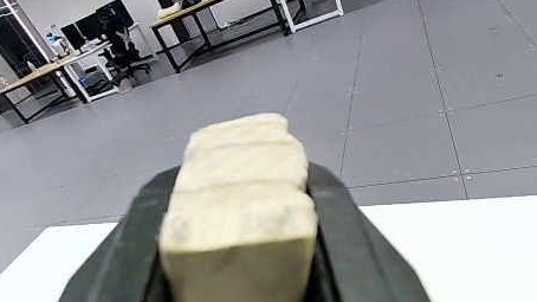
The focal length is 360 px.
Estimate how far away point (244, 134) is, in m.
0.09
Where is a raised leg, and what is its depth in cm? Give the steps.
Position in the image: (237, 220)
Edges: (160, 249), (314, 249)
Size in pixels = 314 - 160 = 154 px
Actual size ≈ 2.5 cm
Depth = focal length * actual size / size in pixels = 360 * 2.5 / 154 = 5.8 cm
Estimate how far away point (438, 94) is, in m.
1.77
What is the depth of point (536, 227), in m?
0.36
